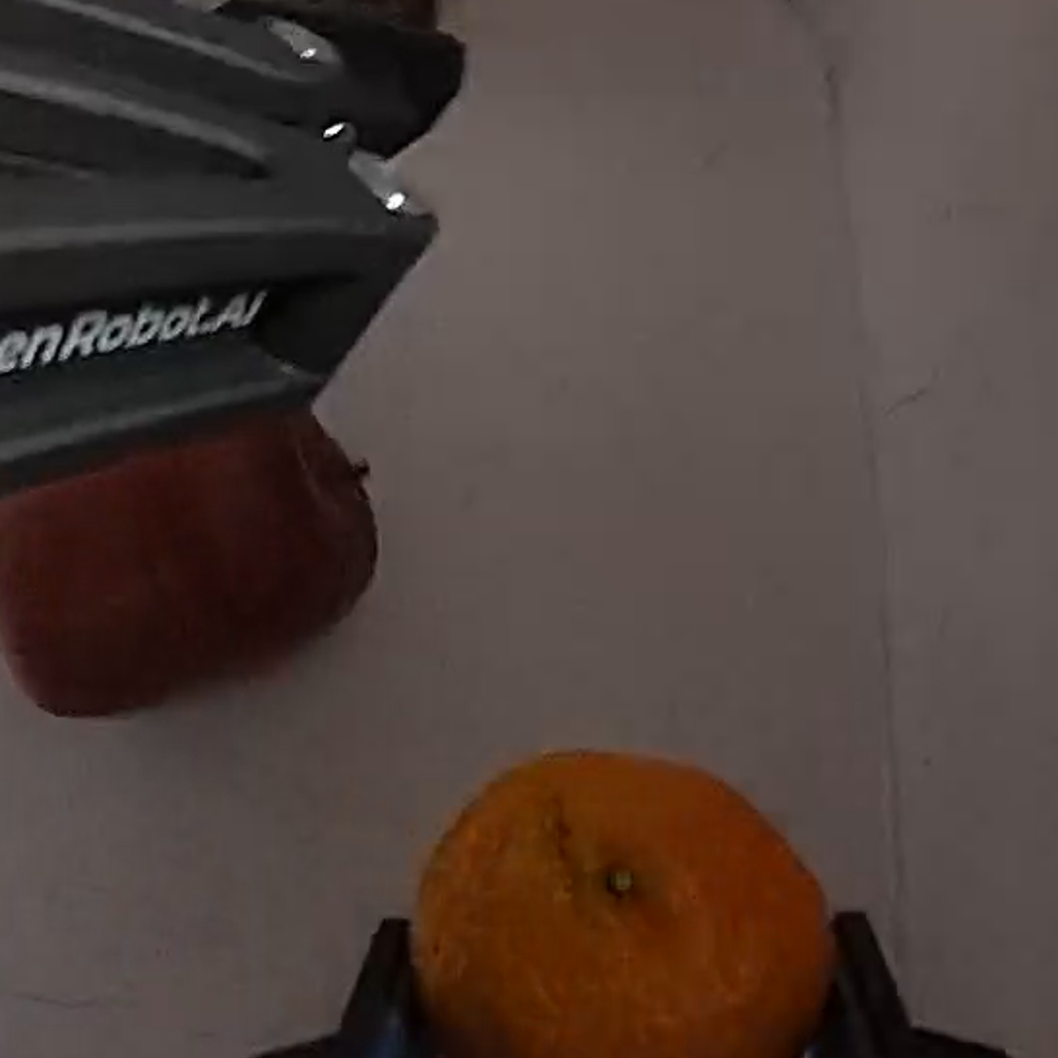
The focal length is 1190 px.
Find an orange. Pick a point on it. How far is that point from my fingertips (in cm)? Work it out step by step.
Where the fingertips would meet: at (639, 987), depth: about 12.9 cm
Orange: at (619, 946), depth: about 9.7 cm
Forward = object depth - fingertip depth = 9.7 - 12.9 = -3.2 cm
Right of the fingertips: about -0.2 cm
Down from the fingertips: about -1.3 cm
Straight-line distance = sqrt(forward^2 + right^2 + down^2) = sqrt((-3.2)^2 + (-0.2)^2 + (-1.3)^2) = 3.5 cm
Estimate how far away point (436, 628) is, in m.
0.22
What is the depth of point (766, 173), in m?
0.25
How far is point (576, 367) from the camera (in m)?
0.23
